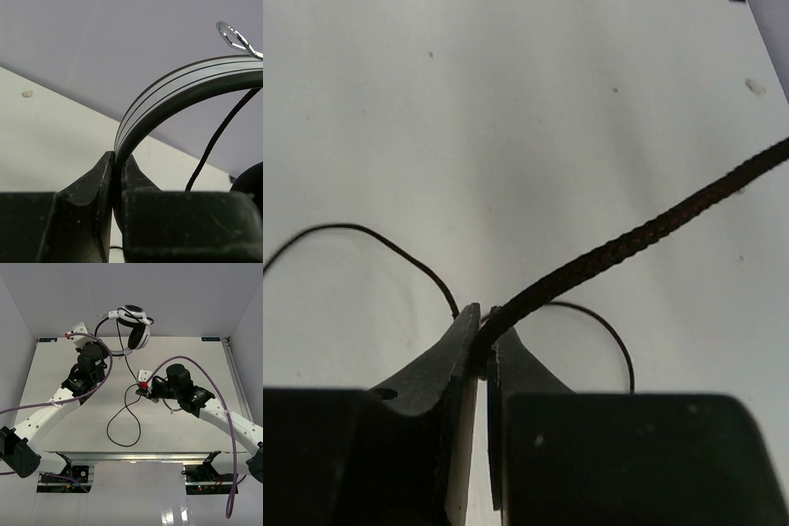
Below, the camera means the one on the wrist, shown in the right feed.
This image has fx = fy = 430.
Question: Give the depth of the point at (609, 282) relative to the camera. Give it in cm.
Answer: Roughly 43.0 cm.

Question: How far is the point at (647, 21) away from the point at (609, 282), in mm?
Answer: It's about 361 mm.

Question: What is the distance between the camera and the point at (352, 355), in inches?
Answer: Depth: 13.1 in.

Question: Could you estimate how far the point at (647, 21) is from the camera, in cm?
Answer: Looks like 55.9 cm.

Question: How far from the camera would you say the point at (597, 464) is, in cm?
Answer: Looks like 3.0 cm.

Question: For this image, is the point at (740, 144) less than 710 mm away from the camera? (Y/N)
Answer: Y.

